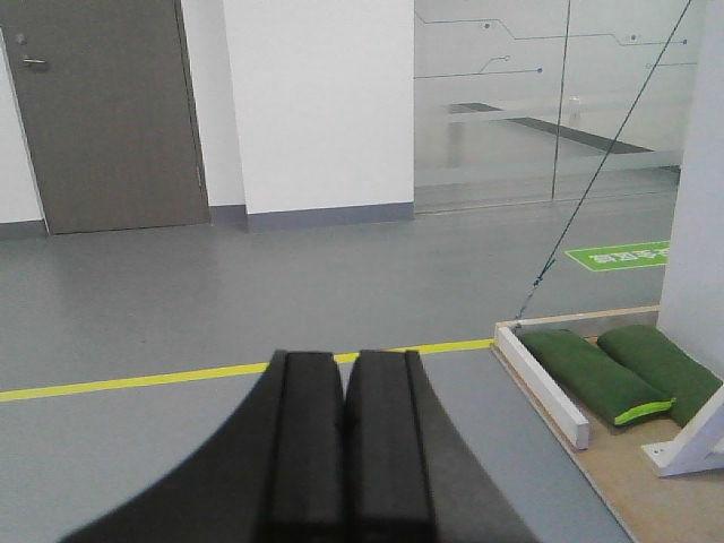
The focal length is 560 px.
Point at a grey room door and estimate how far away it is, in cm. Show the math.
Pixel: (108, 113)
Edge pixels: (22, 122), (193, 99)
Size in the image = √((193 − 22)² + (122 − 99)²) = 173 px
Actual size ≈ 90.3 cm
Distance = focal length × actual size ÷ size in the image = 560 × 90.3 ÷ 173 = 292.3 cm
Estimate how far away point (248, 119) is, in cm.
294.3
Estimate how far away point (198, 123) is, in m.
3.152
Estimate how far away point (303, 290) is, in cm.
237.5
